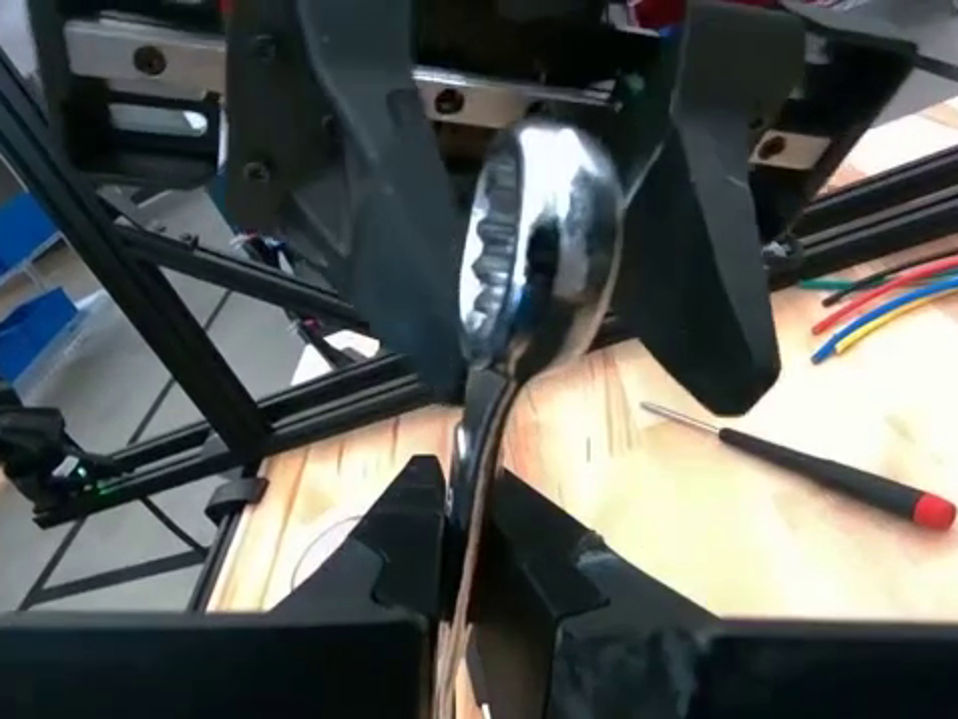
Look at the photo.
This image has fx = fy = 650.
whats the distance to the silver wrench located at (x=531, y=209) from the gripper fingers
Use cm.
5

